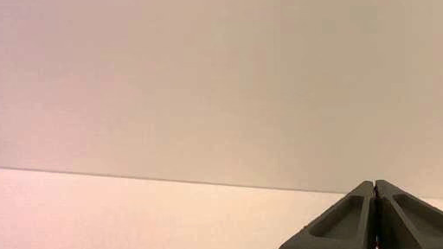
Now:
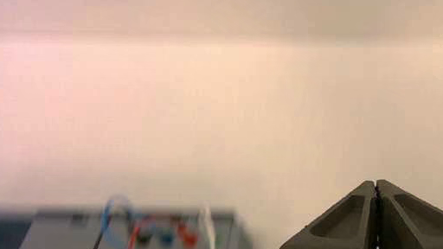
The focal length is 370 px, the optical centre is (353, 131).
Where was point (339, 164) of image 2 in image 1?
out of view
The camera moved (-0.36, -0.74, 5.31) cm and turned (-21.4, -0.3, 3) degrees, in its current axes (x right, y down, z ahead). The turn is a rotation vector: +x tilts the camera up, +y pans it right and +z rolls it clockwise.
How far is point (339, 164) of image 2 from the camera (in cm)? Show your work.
Same point in image 1: out of view, so can't triangulate
Estimated depth ≈ 46.4 cm
